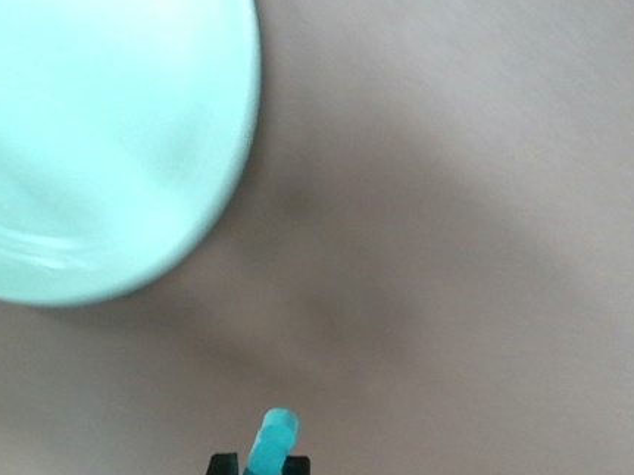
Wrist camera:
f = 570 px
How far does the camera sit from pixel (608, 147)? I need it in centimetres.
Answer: 21.9
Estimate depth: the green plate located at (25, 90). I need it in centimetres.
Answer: 23.3
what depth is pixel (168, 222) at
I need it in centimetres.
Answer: 22.7
